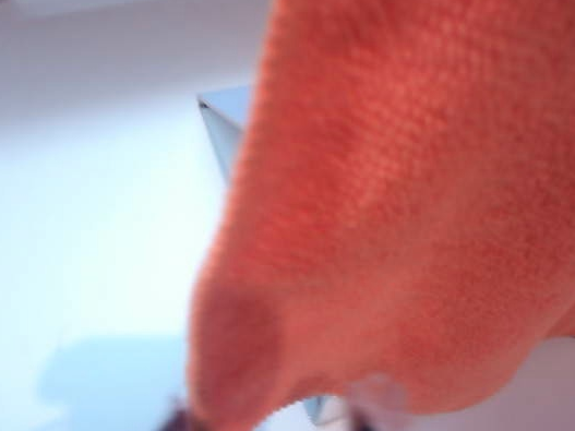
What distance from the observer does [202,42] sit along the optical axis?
0.361 metres

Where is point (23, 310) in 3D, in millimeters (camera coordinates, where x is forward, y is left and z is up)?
(255, 131, -48)

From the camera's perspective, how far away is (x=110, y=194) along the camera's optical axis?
0.960 feet

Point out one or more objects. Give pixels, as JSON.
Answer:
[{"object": "mirror", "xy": [226, 121]}]

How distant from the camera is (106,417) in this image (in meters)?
0.233

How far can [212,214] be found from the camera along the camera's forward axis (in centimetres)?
29.2

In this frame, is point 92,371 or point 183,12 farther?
point 183,12

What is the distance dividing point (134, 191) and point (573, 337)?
26.4 centimetres

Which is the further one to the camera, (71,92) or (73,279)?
(71,92)

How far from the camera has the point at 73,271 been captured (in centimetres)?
26.8

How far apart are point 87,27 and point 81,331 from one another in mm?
217

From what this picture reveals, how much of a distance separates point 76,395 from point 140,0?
10.94 inches

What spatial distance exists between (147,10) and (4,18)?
0.094 meters

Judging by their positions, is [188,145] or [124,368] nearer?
[124,368]

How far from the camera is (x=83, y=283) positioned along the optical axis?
0.265 meters

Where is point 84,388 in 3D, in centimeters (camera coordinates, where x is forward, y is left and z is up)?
(23.9, 9.6, -8.2)

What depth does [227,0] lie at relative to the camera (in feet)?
1.260

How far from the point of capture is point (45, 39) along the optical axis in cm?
34.8
